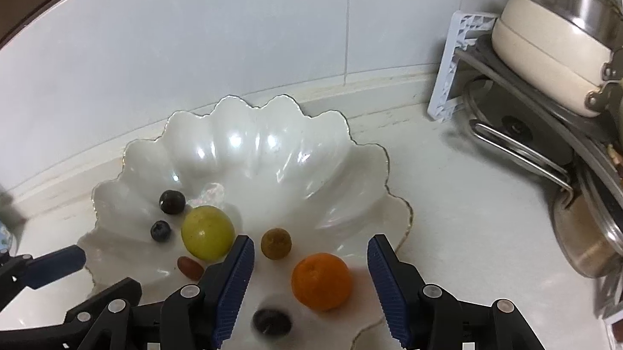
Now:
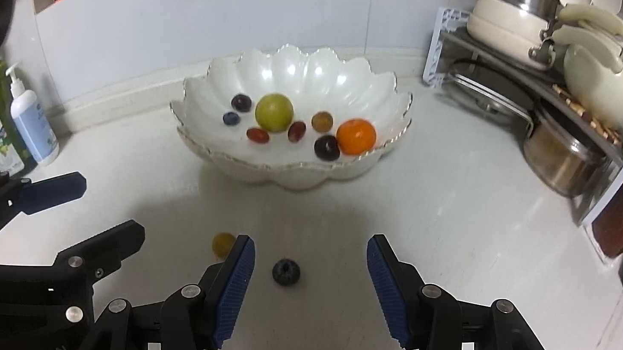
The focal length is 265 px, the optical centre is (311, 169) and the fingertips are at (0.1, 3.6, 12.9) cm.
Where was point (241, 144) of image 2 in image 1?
[172, 279]
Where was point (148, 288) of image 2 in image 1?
out of view
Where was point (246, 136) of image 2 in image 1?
[177, 267]
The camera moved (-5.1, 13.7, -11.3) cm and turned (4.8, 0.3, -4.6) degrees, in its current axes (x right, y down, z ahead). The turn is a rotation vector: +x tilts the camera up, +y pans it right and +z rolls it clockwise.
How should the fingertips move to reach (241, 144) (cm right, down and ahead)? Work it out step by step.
Same point in image 1: (172, 279)
Lens distortion: too large to triangulate
Estimated depth: about 30.9 cm
Right of the camera: about -8.4 cm
Down from the camera: about -3.0 cm
Offset = (right, down, depth) - fingertips = (-8.4, -3.0, 30.9) - (0.1, 3.6, 12.9) = (-8.5, -6.6, 18.0) cm
Between the fingers? no
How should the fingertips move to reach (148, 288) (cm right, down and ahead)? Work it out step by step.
Same point in image 1: out of view, so can't triangulate
Estimated depth: about 18.2 cm
Right of the camera: about -14.3 cm
Down from the camera: about 10.4 cm
Offset = (right, down, depth) - fingertips = (-14.3, 10.4, 18.2) - (0.1, 3.6, 12.9) = (-14.4, 6.8, 5.3) cm
Between the fingers? no
